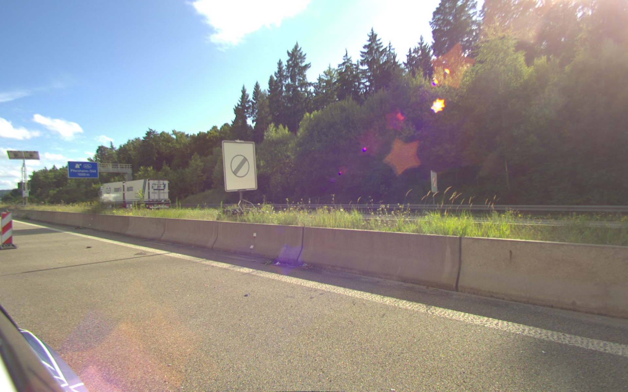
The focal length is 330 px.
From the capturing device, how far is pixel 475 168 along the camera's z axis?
27.8 meters

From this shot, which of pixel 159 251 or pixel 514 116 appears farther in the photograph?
pixel 514 116

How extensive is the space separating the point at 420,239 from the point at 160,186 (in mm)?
38635

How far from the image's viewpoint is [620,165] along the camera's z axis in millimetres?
19203

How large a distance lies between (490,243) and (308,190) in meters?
30.3

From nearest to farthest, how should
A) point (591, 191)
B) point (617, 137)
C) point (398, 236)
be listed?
1. point (398, 236)
2. point (617, 137)
3. point (591, 191)

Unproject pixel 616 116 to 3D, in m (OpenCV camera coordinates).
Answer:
(18.31, -4.56, 19.42)

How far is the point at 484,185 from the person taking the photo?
83.3 ft

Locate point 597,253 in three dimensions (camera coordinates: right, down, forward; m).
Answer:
(3.75, 0.74, 4.24)

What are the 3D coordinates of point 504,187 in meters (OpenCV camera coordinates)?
(13.87, -0.54, 23.17)

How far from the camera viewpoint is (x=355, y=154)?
101ft

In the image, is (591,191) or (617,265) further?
(591,191)

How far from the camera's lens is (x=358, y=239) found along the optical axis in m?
6.60

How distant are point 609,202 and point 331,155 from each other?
20.1m

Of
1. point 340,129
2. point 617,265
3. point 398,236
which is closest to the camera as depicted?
point 617,265

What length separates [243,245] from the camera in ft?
29.3

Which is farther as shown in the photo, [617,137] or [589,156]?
[589,156]

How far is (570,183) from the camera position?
21.2m

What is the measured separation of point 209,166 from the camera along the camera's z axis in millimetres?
63839

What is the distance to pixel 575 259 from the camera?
172 inches

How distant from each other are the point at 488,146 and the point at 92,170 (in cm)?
6649

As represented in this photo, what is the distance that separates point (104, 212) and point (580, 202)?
2875cm

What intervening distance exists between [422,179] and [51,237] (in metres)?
24.8
